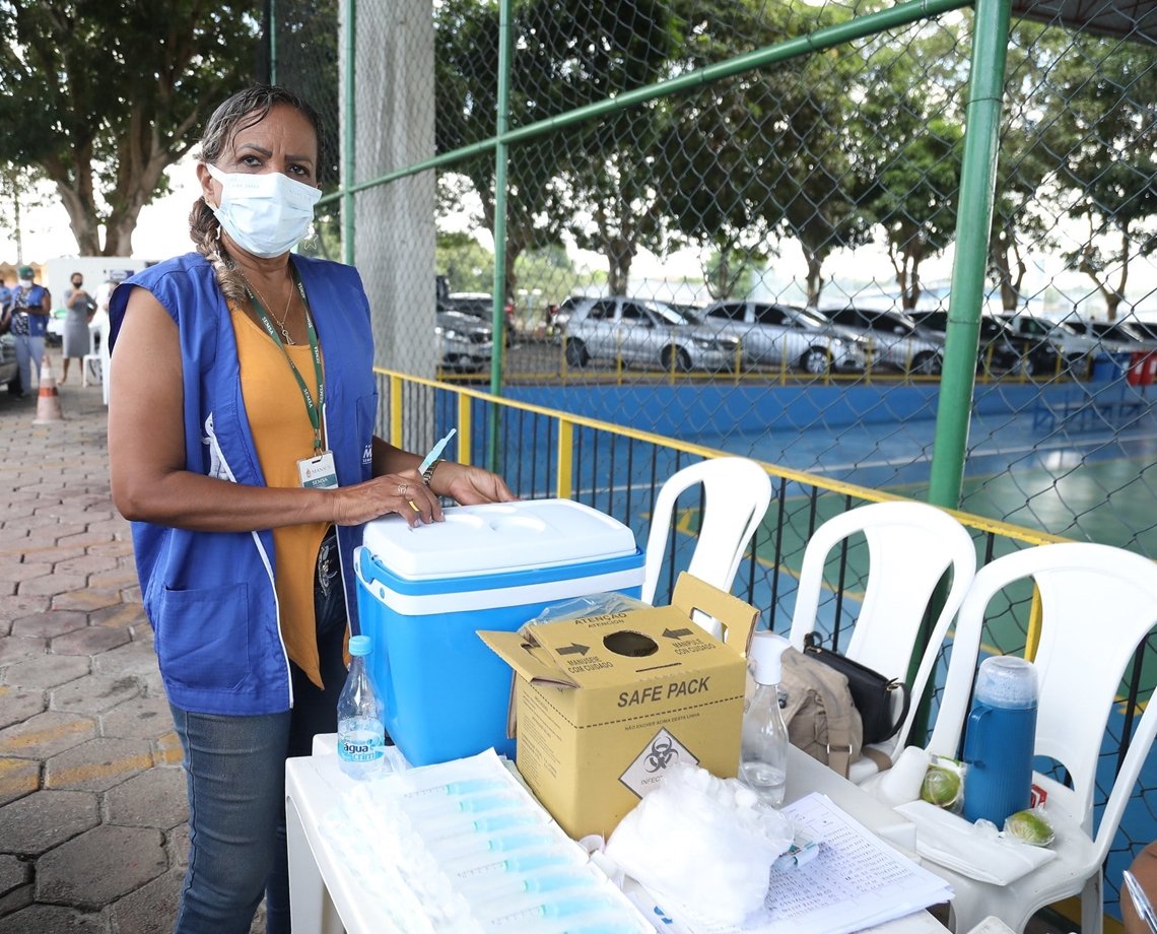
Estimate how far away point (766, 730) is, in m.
1.391
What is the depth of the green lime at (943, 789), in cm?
156.4
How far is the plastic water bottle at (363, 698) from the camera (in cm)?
146.9
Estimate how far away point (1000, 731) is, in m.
1.520
